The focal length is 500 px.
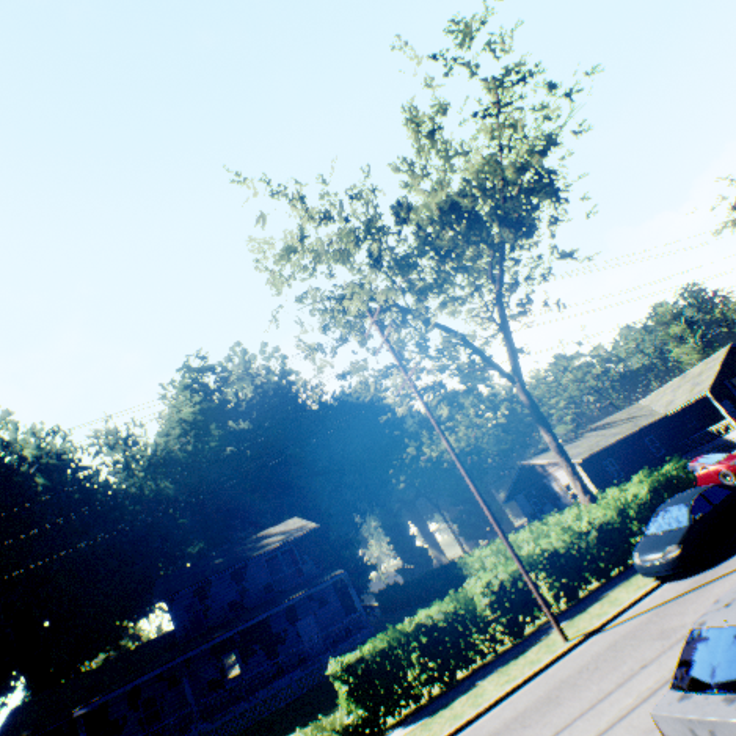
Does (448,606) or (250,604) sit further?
(250,604)

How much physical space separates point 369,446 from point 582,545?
125 ft

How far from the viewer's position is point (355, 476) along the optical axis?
2755 inches

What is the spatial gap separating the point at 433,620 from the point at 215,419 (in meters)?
45.8

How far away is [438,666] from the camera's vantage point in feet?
53.9

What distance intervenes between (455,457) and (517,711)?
6788 millimetres

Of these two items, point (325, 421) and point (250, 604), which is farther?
point (325, 421)

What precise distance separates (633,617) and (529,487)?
33034 mm

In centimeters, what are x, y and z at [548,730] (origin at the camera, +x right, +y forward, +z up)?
(342, 1012, -698)

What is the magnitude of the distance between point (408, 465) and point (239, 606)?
1800 inches

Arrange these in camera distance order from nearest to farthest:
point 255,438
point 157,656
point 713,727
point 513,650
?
point 713,727 < point 513,650 < point 157,656 < point 255,438

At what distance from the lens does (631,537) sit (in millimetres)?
21114

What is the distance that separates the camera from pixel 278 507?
54437 millimetres

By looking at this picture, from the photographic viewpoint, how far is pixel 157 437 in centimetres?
6895

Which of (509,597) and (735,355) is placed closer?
(509,597)

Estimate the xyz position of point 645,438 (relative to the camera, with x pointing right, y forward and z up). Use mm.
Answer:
(22586, 43027, -5830)

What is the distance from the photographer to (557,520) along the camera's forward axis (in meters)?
29.7

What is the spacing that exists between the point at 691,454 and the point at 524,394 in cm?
2712

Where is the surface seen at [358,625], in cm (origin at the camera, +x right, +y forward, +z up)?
(-71, 3145, -1591)

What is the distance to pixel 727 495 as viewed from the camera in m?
16.8

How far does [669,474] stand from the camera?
73.6 feet

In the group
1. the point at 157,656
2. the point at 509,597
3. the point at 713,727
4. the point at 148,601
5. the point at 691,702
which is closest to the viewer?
the point at 713,727

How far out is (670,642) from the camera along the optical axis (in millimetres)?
11224
